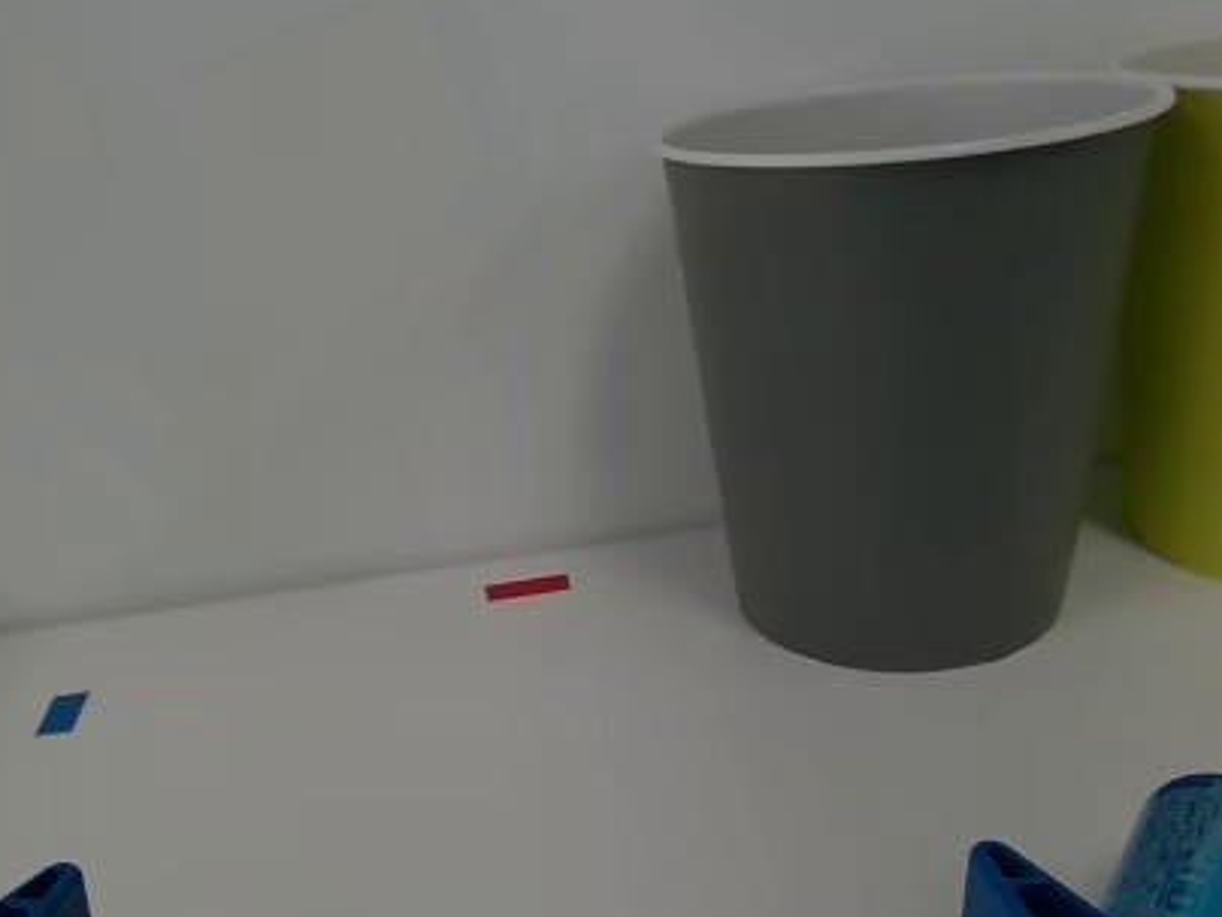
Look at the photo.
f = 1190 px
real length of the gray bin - 11.1 inches
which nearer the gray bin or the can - the can
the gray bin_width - 6.8 inches
